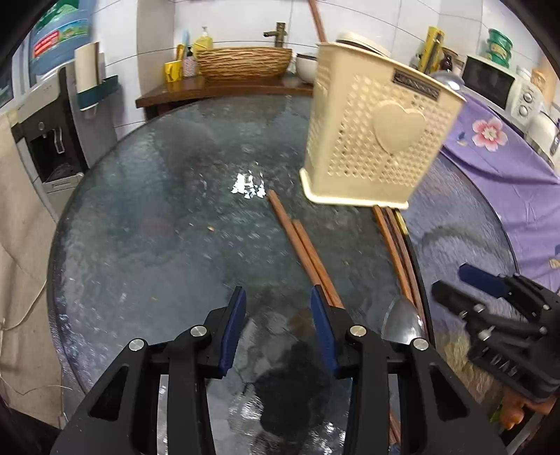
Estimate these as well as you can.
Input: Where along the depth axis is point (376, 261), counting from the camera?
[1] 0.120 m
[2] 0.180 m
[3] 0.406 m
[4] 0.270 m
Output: [2] 0.180 m
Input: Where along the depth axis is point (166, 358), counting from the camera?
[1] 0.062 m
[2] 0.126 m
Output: [1] 0.062 m
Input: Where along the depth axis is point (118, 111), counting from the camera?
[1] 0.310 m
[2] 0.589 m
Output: [2] 0.589 m
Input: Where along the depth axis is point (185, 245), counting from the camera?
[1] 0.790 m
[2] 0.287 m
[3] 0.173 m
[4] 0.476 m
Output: [3] 0.173 m
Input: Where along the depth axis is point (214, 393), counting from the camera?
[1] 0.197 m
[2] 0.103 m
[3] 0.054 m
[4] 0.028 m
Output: [2] 0.103 m
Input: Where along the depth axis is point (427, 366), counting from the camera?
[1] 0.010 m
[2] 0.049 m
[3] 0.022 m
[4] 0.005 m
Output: [2] 0.049 m
